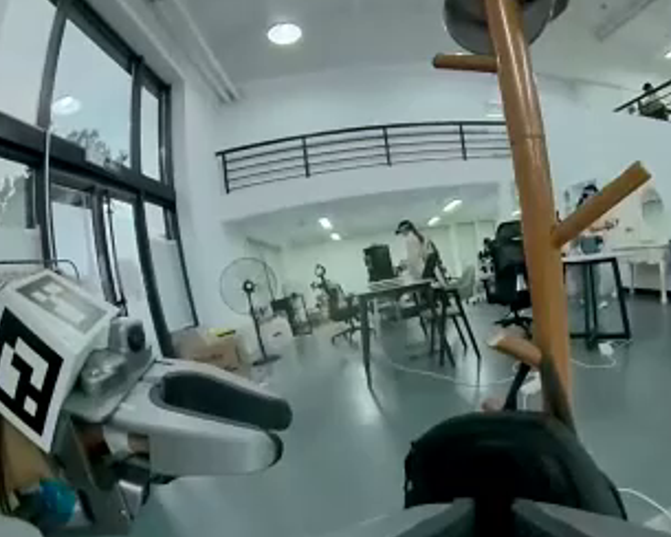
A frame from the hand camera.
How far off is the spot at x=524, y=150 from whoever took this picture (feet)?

0.8 feet

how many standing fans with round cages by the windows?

one

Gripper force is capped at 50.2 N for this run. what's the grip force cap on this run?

The grip force is capped at 50.2 N.

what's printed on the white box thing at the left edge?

It has black and white square fiducial-style markers on its faces.

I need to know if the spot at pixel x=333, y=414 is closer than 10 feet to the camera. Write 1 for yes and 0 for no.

1

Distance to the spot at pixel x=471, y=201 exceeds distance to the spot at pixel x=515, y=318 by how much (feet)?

9.2 feet

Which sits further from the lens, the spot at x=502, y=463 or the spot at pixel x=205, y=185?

the spot at pixel x=205, y=185

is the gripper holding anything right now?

nothing that I can see

